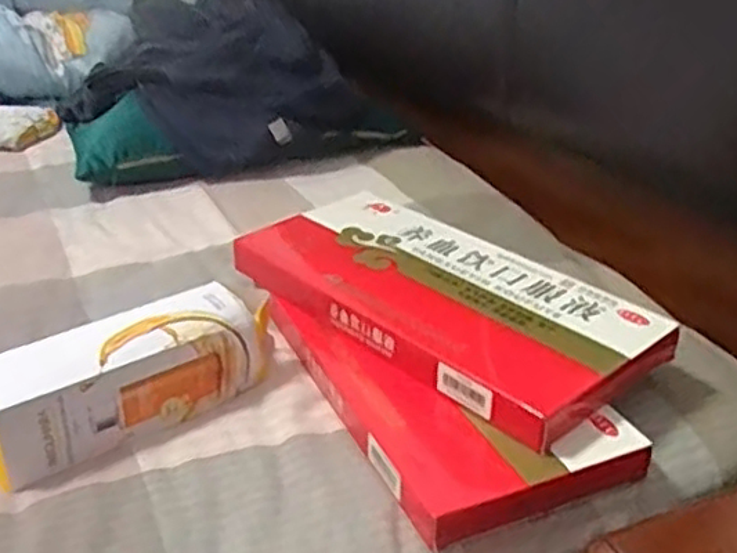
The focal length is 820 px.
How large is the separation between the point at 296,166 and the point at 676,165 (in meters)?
0.423

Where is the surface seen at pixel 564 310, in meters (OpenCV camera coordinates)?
(0.144, 0.025, 0.616)

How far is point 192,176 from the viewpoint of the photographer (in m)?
0.961

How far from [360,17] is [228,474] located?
2.389 ft

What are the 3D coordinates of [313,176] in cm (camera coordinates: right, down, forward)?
(-6.7, -12.1, 99.1)

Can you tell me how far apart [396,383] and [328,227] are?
7.34 inches

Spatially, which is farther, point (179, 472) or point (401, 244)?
point (401, 244)

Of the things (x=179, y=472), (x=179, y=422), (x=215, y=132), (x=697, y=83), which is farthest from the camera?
(x=215, y=132)

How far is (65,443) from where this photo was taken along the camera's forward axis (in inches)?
20.80

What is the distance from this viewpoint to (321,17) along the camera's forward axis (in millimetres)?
1121

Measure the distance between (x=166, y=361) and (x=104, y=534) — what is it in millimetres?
128

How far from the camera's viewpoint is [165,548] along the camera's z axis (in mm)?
470

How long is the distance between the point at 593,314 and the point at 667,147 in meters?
0.361

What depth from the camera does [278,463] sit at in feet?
1.777

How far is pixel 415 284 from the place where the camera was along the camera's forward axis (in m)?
0.649

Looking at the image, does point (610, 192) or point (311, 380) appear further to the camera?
point (610, 192)

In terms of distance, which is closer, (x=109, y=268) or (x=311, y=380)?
(x=311, y=380)

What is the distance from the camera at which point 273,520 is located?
49.8 cm

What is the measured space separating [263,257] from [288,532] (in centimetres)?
26.9

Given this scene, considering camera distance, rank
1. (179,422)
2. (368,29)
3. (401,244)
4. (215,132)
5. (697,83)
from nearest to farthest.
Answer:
(179,422)
(401,244)
(697,83)
(215,132)
(368,29)

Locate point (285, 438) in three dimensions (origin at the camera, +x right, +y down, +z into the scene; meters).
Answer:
(-0.057, 0.112, 0.564)

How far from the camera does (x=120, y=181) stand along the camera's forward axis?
92.7cm

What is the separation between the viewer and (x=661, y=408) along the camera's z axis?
1.994ft
